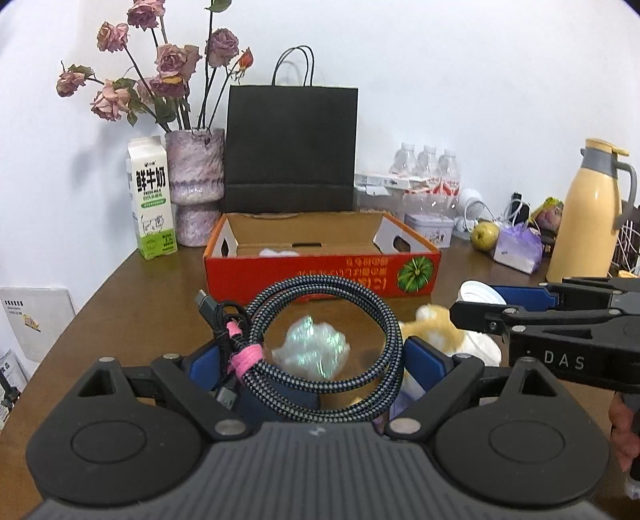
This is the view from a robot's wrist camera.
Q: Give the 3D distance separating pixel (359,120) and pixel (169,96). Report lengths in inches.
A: 16.6 in
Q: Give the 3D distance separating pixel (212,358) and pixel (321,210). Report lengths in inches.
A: 19.5 in
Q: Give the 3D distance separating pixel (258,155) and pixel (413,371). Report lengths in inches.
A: 20.0 in
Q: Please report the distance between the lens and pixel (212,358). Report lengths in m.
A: 0.119 m
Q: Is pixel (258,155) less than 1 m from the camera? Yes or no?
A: Yes
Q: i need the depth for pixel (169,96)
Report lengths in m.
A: 0.405 m
